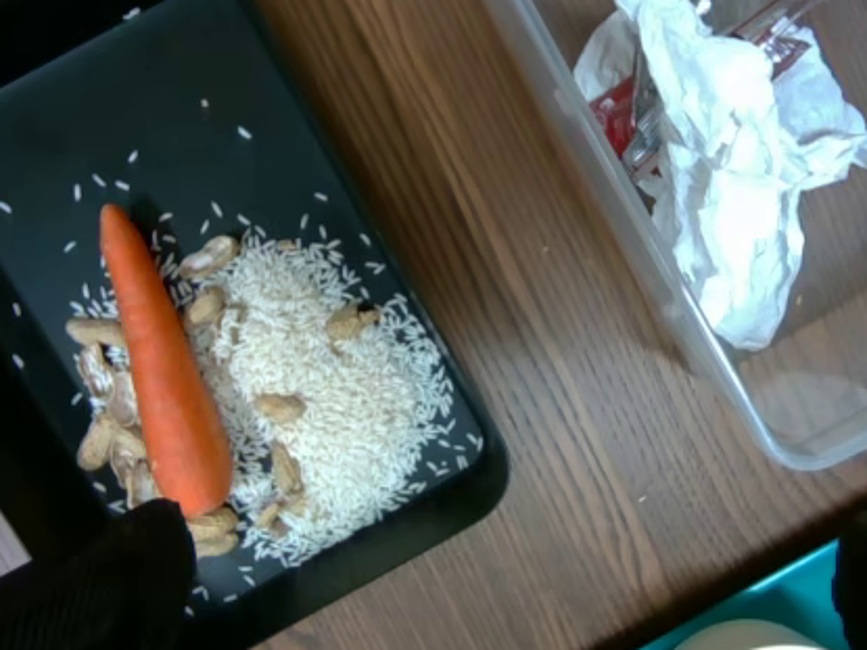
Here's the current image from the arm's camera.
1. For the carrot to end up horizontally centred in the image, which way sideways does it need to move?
Right.
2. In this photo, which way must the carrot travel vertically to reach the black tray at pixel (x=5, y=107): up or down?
Up.
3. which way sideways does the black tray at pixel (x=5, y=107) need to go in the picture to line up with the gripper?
Right.
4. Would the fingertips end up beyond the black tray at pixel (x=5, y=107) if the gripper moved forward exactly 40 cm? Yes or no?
Yes.
